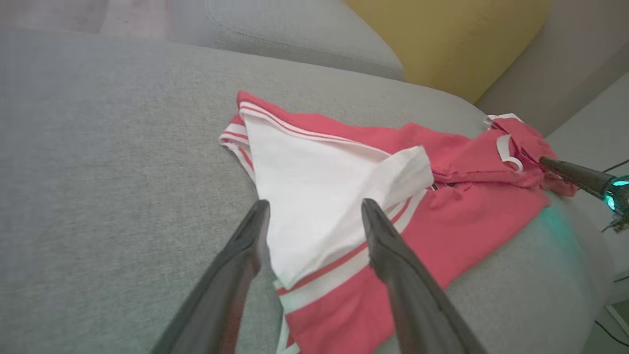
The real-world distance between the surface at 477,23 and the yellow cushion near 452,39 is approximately 6.3 centimetres.
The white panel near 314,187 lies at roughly 17.3 centimetres from the camera.
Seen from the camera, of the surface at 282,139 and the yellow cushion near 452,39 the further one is the yellow cushion near 452,39.
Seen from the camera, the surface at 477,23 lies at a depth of 58.2 centimetres.
